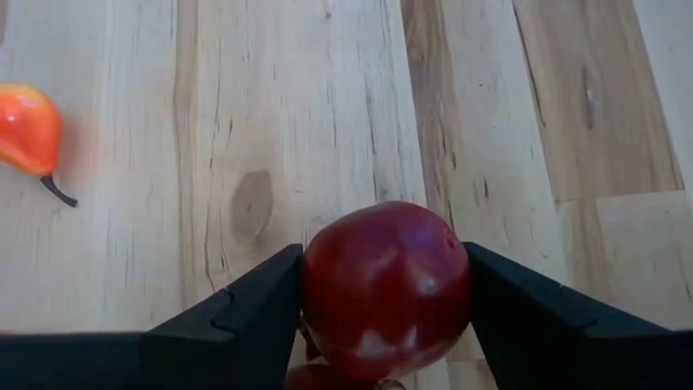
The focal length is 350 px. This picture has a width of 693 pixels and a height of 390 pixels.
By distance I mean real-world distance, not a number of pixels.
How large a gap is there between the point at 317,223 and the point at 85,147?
10.6 cm

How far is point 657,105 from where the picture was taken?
0.126 meters

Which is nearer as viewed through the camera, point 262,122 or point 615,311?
point 615,311

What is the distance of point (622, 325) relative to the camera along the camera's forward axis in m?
0.058

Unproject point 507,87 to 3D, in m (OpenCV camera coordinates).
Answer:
(0.059, -0.041, 0.133)

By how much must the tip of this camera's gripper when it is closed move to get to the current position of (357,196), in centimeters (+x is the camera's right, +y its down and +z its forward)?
(-0.9, -1.8, 2.2)

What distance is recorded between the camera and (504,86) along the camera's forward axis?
0.134m

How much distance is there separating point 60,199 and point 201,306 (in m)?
0.122

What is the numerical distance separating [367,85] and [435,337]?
3.82 inches

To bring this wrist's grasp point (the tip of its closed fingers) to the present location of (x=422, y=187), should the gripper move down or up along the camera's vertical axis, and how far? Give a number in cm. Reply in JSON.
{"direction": "up", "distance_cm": 2.1}

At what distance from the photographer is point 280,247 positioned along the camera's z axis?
0.130m

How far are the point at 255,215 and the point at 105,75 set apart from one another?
0.314 ft

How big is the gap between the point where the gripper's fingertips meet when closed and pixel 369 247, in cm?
2.8

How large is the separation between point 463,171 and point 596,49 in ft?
0.232

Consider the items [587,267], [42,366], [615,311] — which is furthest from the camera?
[587,267]

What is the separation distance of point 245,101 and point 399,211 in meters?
0.088

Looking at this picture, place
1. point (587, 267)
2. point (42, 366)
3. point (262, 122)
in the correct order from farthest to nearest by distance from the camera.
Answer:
1. point (262, 122)
2. point (587, 267)
3. point (42, 366)

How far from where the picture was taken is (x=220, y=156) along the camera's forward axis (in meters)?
0.140

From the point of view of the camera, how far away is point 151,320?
0.130 meters

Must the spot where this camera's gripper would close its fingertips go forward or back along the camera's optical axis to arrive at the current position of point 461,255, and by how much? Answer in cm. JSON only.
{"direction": "back", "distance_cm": 1.9}

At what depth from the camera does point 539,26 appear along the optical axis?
0.450 ft

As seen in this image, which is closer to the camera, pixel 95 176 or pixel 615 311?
pixel 615 311

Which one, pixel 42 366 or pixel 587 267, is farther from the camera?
pixel 587 267

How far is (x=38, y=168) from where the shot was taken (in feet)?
0.441

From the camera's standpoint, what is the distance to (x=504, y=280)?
79 mm

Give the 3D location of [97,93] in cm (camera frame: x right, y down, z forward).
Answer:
(-11.1, -4.4, 15.1)

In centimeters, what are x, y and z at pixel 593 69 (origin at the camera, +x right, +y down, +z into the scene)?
(9.1, -4.8, 13.1)
